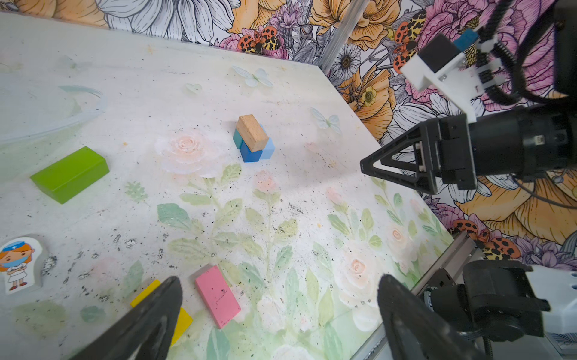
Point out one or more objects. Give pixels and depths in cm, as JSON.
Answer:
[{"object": "teal cube", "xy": [237, 139], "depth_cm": 39.7}, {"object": "pink brick", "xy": [217, 296], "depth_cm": 24.3}]

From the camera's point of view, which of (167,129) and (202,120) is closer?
(167,129)

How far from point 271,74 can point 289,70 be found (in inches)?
3.58

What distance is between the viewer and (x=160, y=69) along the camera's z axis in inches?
17.24

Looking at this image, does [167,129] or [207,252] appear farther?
[167,129]

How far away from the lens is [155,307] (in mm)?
76

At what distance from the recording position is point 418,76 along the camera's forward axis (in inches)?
8.65

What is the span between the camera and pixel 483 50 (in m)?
0.194

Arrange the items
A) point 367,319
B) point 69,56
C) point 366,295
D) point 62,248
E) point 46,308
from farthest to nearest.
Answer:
1. point 69,56
2. point 366,295
3. point 367,319
4. point 62,248
5. point 46,308

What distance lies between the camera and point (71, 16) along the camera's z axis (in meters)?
0.431

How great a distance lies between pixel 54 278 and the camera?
0.208 meters

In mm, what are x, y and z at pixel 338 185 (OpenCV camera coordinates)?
(131, 27, 465)

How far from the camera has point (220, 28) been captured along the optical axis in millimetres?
581

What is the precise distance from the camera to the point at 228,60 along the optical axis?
1.873 ft

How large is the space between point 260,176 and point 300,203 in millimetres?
91

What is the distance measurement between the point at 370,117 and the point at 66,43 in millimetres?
819

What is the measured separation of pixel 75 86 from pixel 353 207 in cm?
55.2

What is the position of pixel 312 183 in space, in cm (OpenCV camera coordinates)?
(6.7, 2.1, 43.5)
